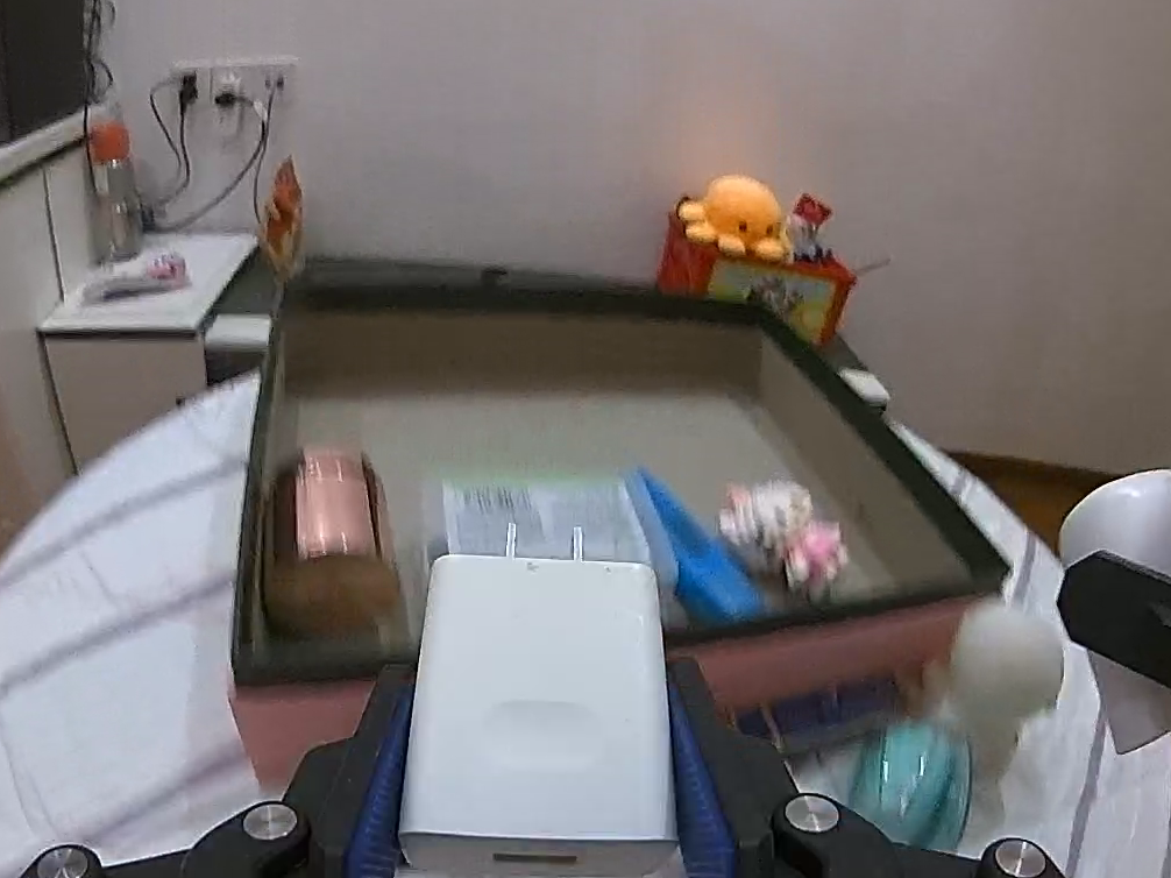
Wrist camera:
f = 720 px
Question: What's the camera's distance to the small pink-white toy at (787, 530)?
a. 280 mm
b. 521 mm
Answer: a

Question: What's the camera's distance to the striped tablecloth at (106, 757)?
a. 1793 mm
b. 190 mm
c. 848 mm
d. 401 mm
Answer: b

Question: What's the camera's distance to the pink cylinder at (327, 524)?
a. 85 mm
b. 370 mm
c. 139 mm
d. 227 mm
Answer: d

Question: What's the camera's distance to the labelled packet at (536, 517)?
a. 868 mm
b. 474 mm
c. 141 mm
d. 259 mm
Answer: d

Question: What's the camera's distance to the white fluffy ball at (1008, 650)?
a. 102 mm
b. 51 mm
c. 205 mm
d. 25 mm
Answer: c

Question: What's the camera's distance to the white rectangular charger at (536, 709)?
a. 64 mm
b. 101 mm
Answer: b

